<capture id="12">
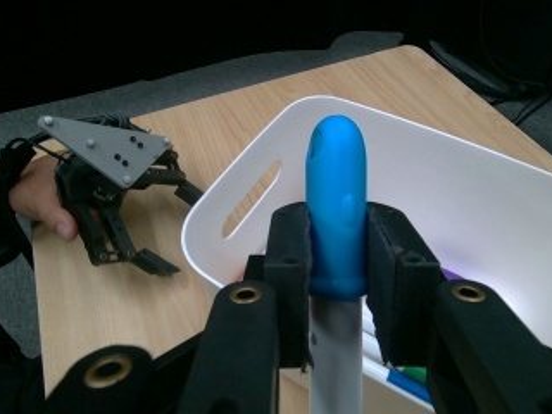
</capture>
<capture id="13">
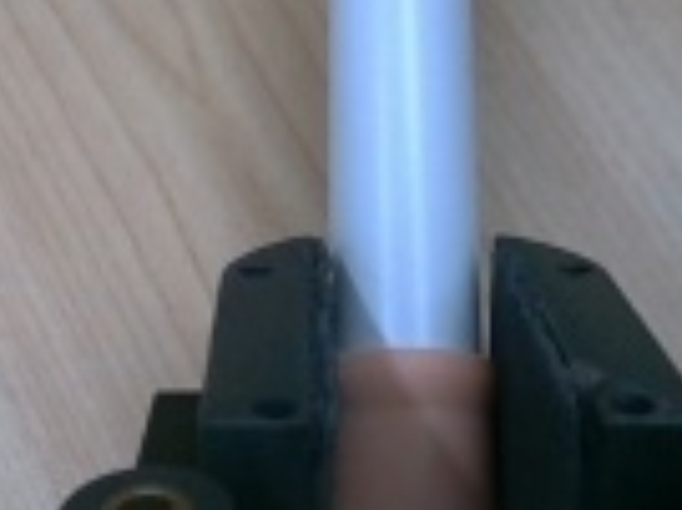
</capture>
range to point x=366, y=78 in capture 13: 11 cm
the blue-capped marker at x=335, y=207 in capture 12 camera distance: 9 cm
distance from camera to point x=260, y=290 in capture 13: 9 cm
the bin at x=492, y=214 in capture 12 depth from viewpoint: 29 cm
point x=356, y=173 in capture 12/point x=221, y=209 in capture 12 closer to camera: point x=356, y=173 in capture 12
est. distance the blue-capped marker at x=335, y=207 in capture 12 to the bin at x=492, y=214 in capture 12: 26 cm
